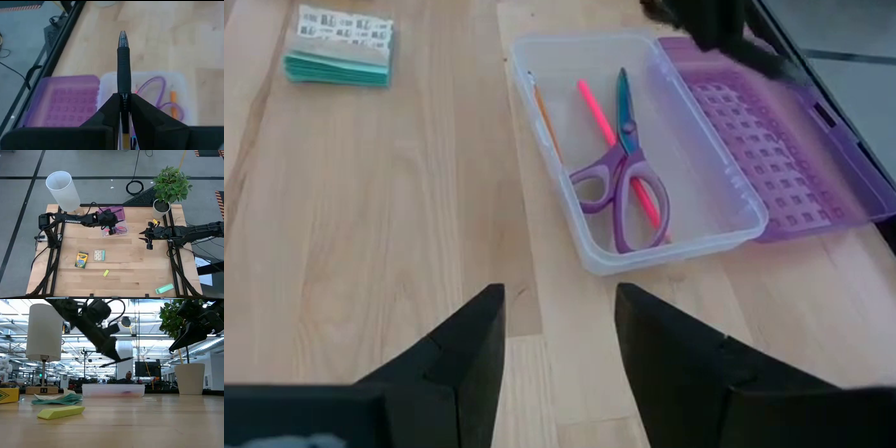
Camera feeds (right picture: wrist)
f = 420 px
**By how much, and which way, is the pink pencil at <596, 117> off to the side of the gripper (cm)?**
Approximately 5.3 centimetres right.

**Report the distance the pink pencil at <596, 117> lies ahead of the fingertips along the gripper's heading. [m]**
Still 0.263 metres.

